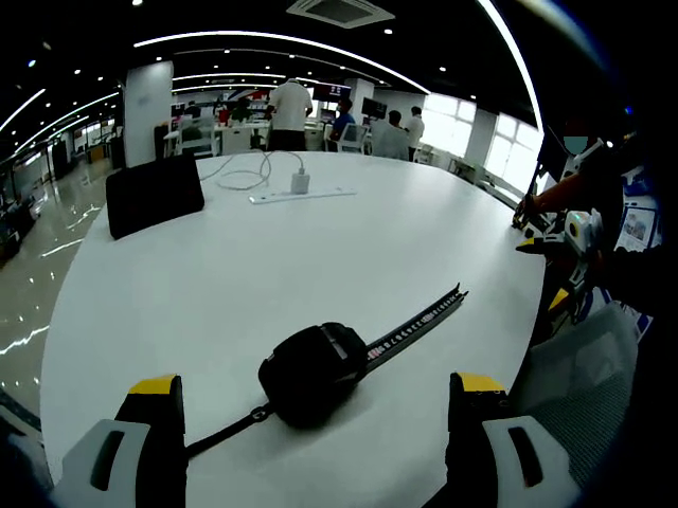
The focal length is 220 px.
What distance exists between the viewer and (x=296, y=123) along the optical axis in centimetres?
254.7

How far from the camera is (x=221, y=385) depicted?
17.9 cm

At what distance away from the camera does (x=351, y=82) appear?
4.619 m

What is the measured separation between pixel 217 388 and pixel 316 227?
1.112 feet

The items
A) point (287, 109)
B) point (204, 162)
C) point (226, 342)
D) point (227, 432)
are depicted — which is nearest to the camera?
point (227, 432)

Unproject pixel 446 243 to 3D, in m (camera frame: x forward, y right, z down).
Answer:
(0.489, 0.286, -0.060)

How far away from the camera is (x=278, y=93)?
2.326m

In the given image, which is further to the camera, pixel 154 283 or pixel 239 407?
pixel 154 283

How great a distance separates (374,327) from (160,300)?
0.283m

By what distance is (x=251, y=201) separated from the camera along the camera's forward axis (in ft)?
1.625

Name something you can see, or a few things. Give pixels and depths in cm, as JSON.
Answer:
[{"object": "black strap", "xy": [221, 432], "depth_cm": 14.2}]

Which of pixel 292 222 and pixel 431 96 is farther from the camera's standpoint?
pixel 431 96

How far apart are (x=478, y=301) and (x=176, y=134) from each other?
11.579ft

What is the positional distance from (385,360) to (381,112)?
5012 millimetres

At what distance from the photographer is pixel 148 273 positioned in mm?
266

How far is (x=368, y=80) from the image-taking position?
462.9 cm

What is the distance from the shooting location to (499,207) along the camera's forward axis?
1111 mm

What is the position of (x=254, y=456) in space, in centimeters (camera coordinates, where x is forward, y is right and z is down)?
(13.4, -6.2, 15.9)
